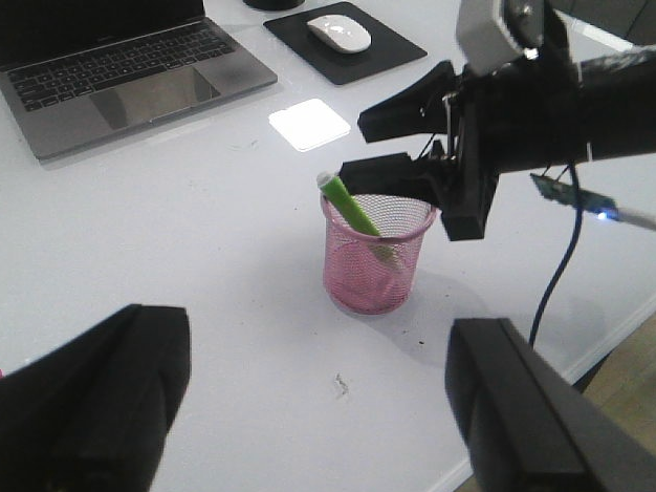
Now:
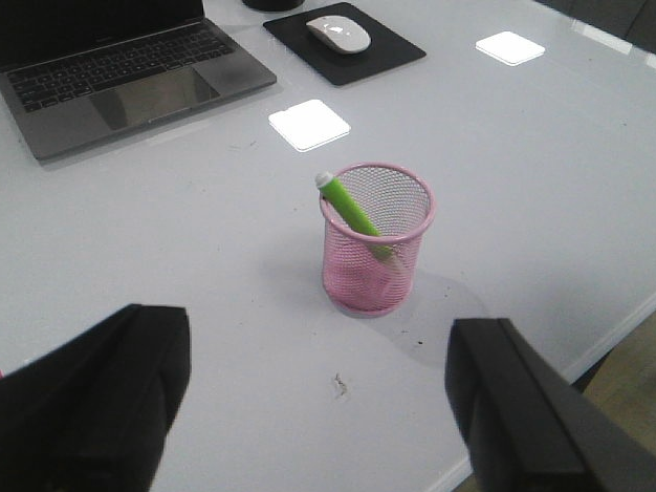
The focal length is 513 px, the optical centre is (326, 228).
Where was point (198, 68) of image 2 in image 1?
[199, 67]
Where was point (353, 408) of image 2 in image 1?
[354, 408]
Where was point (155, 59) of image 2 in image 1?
[156, 58]
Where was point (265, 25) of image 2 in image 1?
[266, 25]
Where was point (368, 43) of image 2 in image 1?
[368, 43]
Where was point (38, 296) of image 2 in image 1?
[38, 295]
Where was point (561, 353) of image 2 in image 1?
[562, 352]
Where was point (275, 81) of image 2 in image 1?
[275, 80]
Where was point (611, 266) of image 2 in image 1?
[612, 266]
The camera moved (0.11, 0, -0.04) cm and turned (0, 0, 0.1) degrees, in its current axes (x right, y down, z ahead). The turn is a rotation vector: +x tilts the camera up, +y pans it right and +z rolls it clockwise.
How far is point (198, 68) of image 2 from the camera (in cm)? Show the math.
Same point in image 1: (199, 67)
Lens distortion: small
With the camera's turn undone = (199, 67) rotated by (0, 0, -0.1) degrees = (199, 67)
Shift in x = 199 - 198 = 1 px, too small to triangulate
Depth: about 67.9 cm
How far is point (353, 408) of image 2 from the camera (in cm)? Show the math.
Same point in image 1: (354, 408)
Lens distortion: small
With the camera's turn undone = (354, 408) rotated by (0, 0, -0.1) degrees = (354, 408)
Shift in x = 354 - 353 = 1 px, too small to triangulate
Depth: about 38.3 cm
